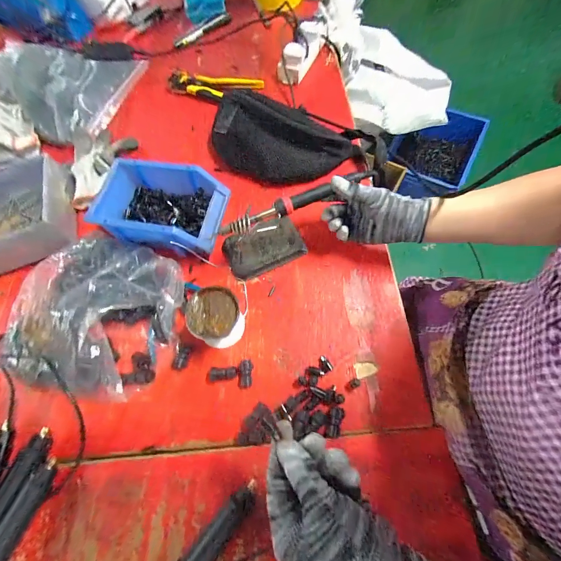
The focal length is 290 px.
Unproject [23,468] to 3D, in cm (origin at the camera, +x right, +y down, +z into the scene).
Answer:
(-31.8, 23.3, 35.4)

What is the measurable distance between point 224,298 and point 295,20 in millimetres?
585

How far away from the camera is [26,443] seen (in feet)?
1.22

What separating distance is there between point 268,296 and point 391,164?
43.01 inches

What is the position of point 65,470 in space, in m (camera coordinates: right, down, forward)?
(-0.267, 0.236, 0.355)

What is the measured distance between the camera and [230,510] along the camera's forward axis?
12.37 inches

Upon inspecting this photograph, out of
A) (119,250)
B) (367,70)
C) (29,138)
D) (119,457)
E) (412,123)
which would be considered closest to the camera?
(119,457)

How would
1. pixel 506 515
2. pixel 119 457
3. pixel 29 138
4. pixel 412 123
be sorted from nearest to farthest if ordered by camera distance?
pixel 506 515 → pixel 119 457 → pixel 29 138 → pixel 412 123

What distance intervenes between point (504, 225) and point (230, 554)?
0.49 metres

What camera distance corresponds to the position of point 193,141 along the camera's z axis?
577 millimetres

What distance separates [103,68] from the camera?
25.29 inches

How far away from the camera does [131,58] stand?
65.8cm

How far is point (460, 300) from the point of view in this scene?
0.39 m

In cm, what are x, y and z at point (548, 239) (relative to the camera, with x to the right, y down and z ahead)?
(32.0, -4.9, 34.2)

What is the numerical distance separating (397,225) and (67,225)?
502 millimetres

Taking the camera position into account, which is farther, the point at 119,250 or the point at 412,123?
the point at 412,123

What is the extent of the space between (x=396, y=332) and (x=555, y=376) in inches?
7.59

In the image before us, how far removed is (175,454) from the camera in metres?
0.36

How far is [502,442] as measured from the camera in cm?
28.6

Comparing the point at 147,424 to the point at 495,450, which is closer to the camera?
the point at 495,450

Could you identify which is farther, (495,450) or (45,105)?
(45,105)

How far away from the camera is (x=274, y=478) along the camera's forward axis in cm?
22.5

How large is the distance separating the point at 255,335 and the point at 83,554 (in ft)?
1.03
